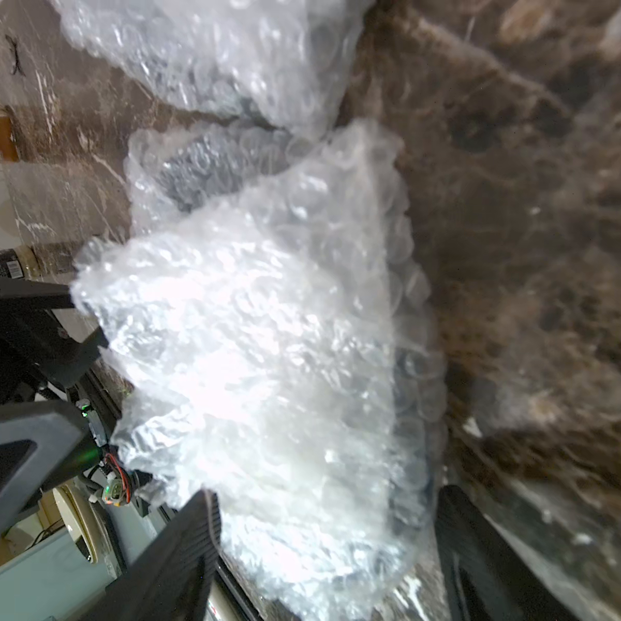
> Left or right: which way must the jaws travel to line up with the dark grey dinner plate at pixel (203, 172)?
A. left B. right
A
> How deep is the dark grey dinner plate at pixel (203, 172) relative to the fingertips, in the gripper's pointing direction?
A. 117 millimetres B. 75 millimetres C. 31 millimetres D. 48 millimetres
D
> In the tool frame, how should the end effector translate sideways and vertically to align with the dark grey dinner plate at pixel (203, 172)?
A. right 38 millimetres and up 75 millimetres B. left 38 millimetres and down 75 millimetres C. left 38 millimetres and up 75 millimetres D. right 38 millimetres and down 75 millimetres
C
